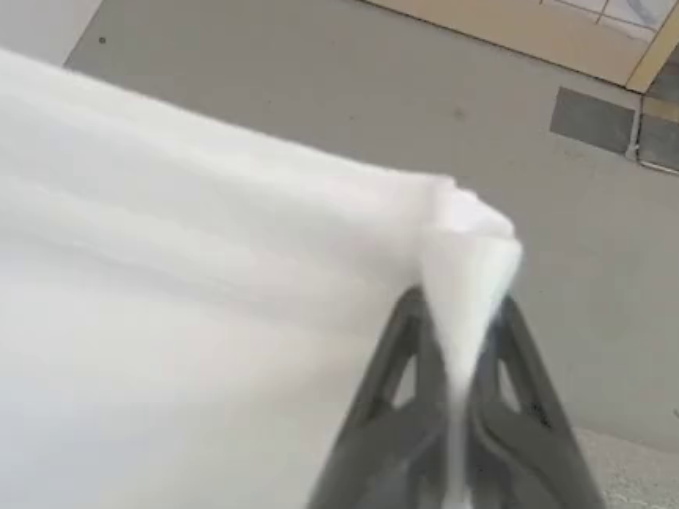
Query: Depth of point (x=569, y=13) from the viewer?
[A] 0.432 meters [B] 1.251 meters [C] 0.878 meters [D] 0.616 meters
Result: [D] 0.616 meters
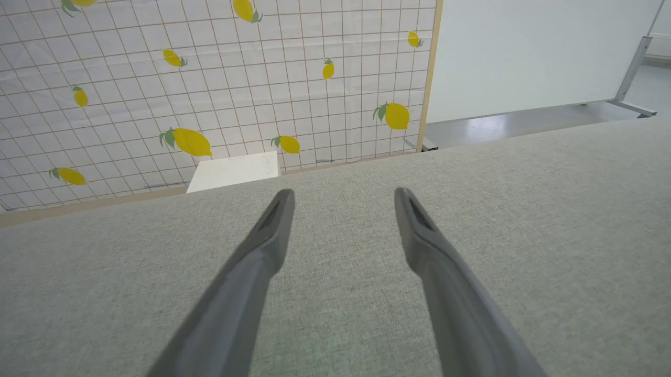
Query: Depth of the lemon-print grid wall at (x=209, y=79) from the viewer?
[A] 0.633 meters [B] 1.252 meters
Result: [A] 0.633 meters
